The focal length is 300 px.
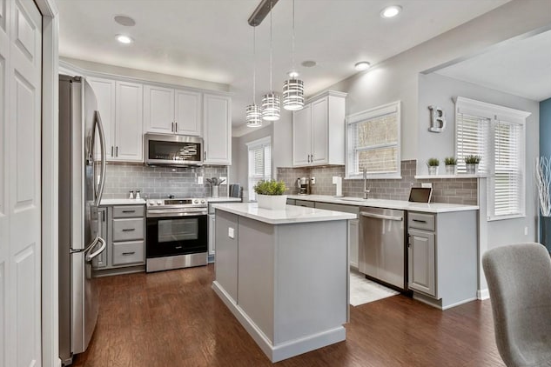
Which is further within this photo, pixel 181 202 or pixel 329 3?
pixel 181 202

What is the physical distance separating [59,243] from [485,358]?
2.86 metres

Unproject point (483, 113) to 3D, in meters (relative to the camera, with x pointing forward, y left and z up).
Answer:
(4.52, -3.18, 1.07)

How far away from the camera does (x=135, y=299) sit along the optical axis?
297 centimetres

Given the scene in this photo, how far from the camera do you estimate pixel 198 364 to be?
1.90 metres

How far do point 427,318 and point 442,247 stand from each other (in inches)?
25.5

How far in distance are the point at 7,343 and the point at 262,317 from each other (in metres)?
1.39

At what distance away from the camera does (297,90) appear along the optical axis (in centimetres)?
243

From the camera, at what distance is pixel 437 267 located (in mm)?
2715

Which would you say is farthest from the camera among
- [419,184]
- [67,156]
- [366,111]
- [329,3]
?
[366,111]

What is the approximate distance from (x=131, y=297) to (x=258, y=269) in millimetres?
1654

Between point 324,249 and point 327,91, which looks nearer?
point 324,249

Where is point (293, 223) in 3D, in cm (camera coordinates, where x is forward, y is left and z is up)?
(204, -13, -27)

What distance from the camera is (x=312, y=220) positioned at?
2.06 meters

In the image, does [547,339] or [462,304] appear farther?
[462,304]

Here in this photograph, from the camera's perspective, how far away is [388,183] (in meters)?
4.11

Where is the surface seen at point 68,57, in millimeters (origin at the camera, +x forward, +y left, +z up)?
(4027, 2822, 1714)

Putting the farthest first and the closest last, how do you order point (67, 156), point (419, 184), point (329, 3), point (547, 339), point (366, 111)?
1. point (366, 111)
2. point (419, 184)
3. point (329, 3)
4. point (67, 156)
5. point (547, 339)

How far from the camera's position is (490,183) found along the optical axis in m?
4.52

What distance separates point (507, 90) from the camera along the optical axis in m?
4.89

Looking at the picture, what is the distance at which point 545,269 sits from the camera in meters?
1.26

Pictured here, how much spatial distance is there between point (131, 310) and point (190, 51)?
123 inches

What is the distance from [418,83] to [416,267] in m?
2.25
